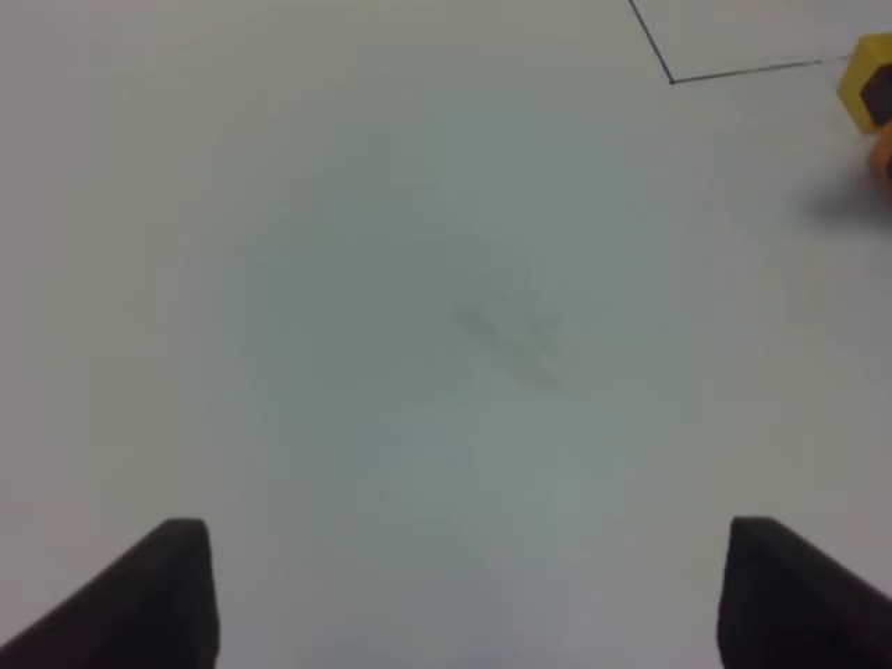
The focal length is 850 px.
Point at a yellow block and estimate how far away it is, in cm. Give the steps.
Pixel: (871, 55)
Endpoints: (856, 122), (873, 35)
Span in pixels = sqrt((873 - 856)^2 + (122 - 35)^2) = 89 px
Real span ≈ 4.6 cm
Depth = focal length * real span / span in pixels = 850 * 4.6 / 89 = 43.9 cm
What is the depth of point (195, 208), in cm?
45.6
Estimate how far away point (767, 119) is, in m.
0.474
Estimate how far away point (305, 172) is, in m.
0.468
